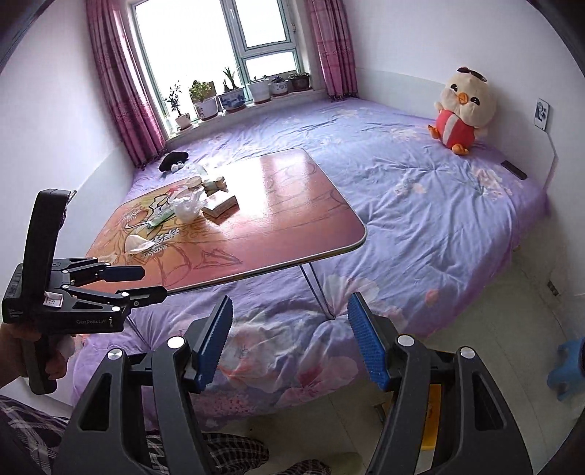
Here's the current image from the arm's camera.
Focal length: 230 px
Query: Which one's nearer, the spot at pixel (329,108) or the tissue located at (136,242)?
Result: tissue located at (136,242)
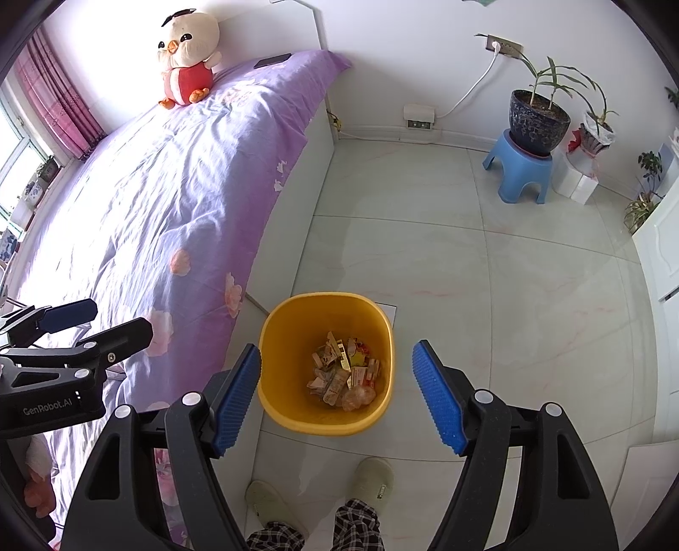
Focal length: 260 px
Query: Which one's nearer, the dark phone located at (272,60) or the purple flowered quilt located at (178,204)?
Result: purple flowered quilt
